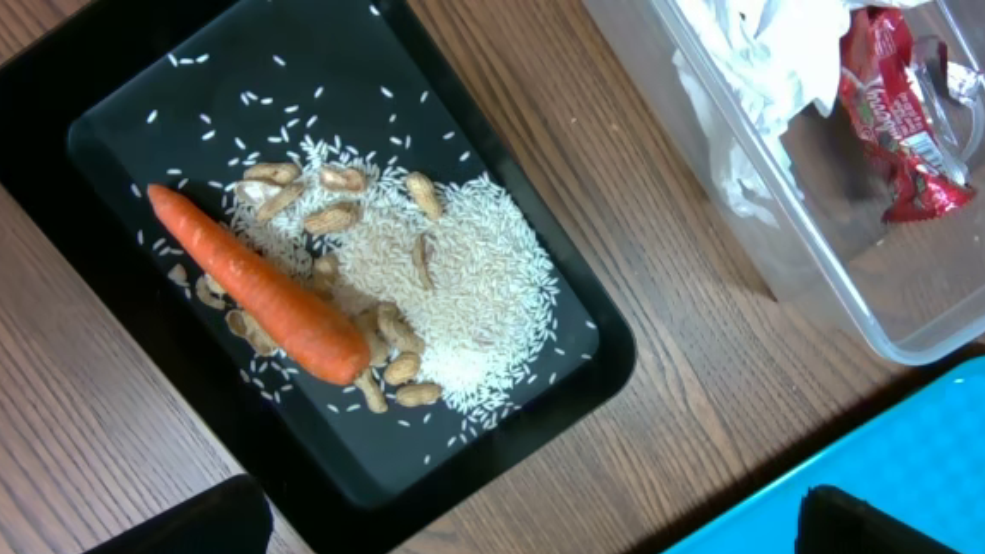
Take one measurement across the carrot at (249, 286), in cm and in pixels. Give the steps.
Actual span ≈ 12.3 cm
Endpoints: (157, 218), (361, 370)
Span in the image = sqrt((361 - 157)^2 + (370 - 218)^2) = 254 px
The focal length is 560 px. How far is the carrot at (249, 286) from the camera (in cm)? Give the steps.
Depth = focal length * actual span / span in the image = 560 * 12.3 / 254 = 27.1 cm
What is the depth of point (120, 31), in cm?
24.9
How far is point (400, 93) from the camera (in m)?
0.28
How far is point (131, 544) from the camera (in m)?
0.07
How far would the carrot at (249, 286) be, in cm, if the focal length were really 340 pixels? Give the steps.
Depth = focal length * actual span / span in the image = 340 * 12.3 / 254 = 16.5 cm
